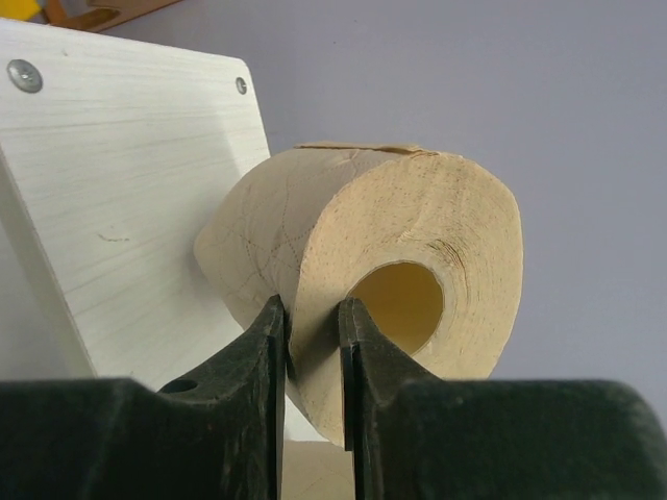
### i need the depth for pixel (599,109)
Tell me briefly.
Pixel (599,109) sits 12.3 inches from the camera.

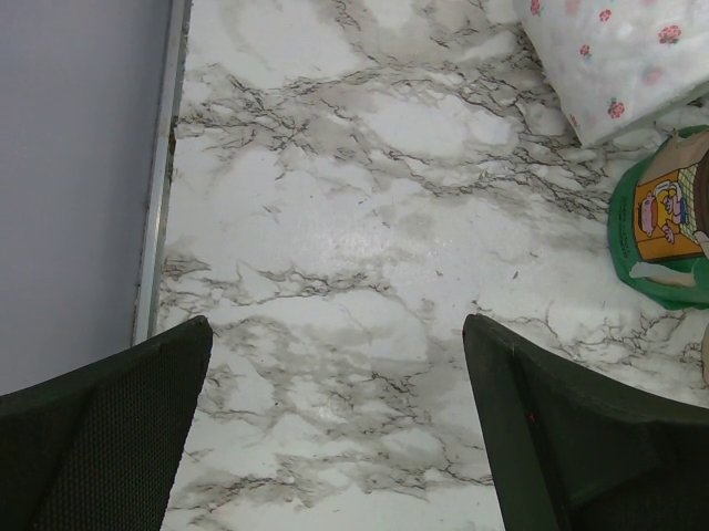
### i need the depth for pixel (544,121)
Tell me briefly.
Pixel (544,121) sits 12.6 inches from the camera.

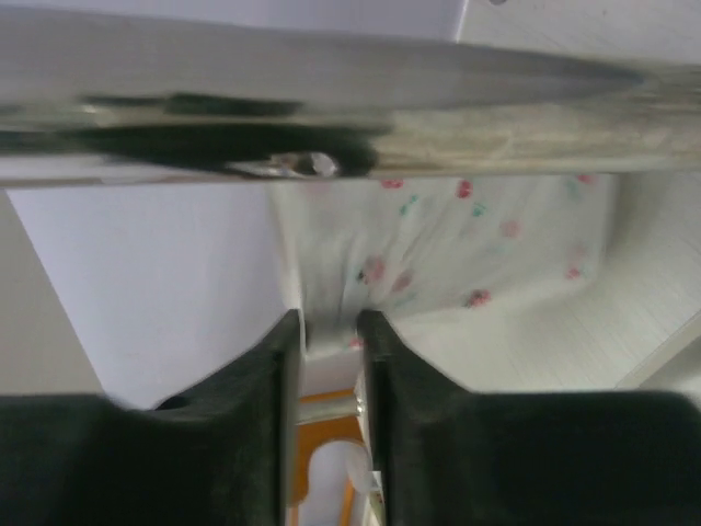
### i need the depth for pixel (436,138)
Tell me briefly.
Pixel (436,138) sits 3.1 inches from the camera.

